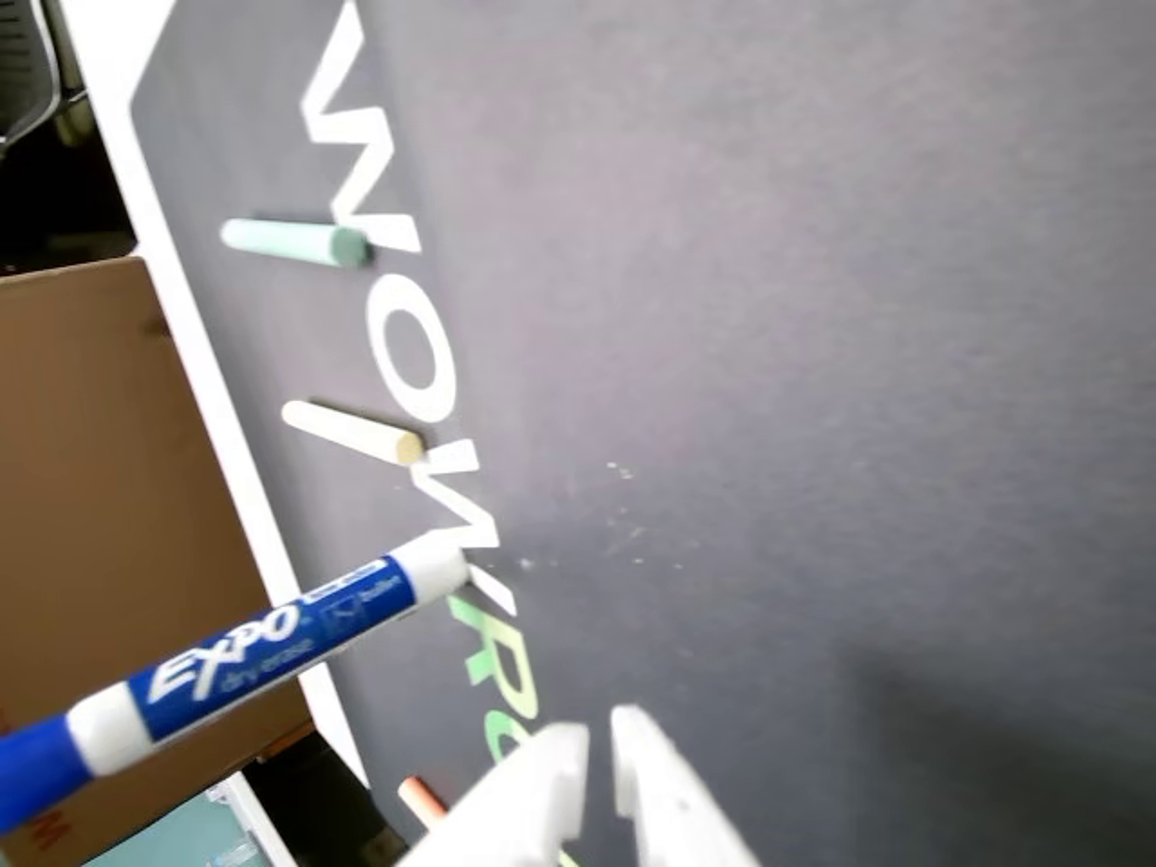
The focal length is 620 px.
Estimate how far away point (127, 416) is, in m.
0.437
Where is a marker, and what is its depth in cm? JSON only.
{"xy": [127, 721], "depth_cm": 13.0}
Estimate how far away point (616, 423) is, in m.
0.114
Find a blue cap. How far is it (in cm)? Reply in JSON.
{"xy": [42, 766], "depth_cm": 12.1}
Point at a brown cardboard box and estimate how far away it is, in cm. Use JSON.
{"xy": [127, 564], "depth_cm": 45.0}
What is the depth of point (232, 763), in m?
0.527
